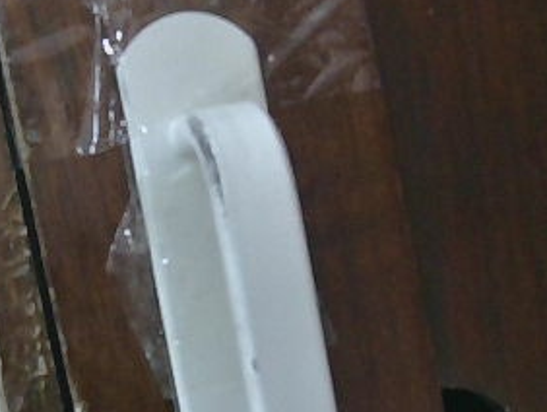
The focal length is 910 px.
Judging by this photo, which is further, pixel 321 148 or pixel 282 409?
pixel 321 148

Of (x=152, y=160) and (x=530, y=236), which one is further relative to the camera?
(x=530, y=236)

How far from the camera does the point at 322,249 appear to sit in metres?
0.192

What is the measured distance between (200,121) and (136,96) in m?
0.027

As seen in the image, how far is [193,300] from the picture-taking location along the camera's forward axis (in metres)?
0.178

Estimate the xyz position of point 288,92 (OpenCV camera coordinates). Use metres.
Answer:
(0.003, -0.024, 0.192)

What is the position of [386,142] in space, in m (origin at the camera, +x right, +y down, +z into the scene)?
(0.024, -0.013, 0.198)

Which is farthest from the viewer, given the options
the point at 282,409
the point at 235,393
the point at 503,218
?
the point at 503,218

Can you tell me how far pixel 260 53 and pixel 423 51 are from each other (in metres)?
0.039

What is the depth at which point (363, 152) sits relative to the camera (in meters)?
0.196

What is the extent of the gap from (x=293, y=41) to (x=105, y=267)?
6.1 cm

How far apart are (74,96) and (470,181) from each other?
0.089 metres

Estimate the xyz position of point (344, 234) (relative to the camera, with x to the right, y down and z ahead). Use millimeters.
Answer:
(15, 6, 193)

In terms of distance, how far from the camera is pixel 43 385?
0.587 feet

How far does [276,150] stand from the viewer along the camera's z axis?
6.19 inches

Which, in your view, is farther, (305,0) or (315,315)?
(305,0)

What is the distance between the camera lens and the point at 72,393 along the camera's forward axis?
178mm

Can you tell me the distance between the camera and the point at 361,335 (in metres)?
0.193

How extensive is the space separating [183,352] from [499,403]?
0.075 meters

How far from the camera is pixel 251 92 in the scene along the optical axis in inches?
7.31

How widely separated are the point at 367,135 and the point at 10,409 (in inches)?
3.67

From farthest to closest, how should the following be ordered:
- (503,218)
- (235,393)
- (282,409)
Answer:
(503,218)
(235,393)
(282,409)

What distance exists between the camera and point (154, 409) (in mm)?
181
